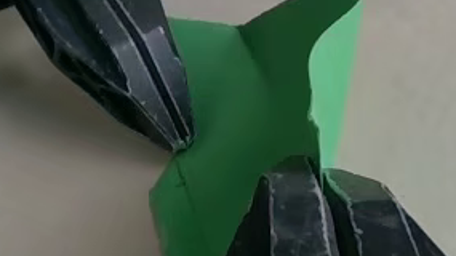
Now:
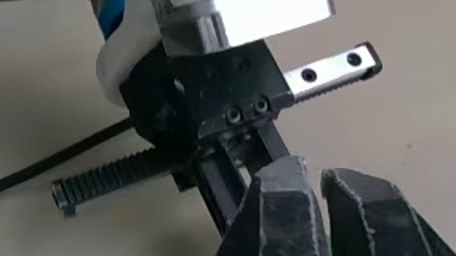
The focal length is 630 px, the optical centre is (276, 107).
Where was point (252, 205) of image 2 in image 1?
on the gripper
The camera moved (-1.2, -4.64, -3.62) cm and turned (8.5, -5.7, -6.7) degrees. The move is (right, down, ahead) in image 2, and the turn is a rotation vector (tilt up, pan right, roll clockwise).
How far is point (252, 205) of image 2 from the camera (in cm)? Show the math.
Match in image 1: it moves with the camera, so can't triangulate
Depth by eye: about 7.8 cm
